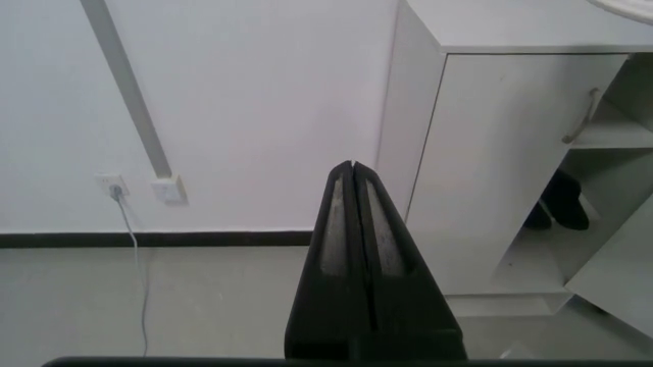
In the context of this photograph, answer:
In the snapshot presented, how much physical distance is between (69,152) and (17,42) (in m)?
0.296

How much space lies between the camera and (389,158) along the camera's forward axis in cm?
73.0

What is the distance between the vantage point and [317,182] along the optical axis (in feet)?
3.165

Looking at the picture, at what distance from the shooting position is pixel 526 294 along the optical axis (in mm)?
886

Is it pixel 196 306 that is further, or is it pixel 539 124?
pixel 196 306

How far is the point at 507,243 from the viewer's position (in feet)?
2.285

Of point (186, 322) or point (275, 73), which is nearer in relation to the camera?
point (275, 73)

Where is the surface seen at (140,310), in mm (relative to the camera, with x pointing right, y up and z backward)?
(-566, -373, -1016)

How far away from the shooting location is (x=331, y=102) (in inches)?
30.83

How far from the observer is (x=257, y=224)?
1.099 metres

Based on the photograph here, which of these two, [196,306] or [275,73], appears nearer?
[275,73]

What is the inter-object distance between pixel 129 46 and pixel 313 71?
39.2 centimetres

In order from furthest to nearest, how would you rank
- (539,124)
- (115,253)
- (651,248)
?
(115,253) → (651,248) → (539,124)

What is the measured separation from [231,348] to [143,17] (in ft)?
2.748

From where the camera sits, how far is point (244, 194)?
1.000 meters

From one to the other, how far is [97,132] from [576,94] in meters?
1.014

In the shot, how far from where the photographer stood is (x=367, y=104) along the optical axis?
0.788 metres

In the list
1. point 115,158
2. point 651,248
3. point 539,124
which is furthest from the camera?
point 115,158

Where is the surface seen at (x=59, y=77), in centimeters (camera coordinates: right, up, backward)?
(-60.4, 25.2, -75.3)

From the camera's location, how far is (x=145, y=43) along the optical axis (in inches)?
27.27

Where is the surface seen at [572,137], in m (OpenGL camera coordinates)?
(0.373, 0.078, -0.498)

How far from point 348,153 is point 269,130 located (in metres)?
0.213

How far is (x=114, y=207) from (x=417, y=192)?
958 millimetres
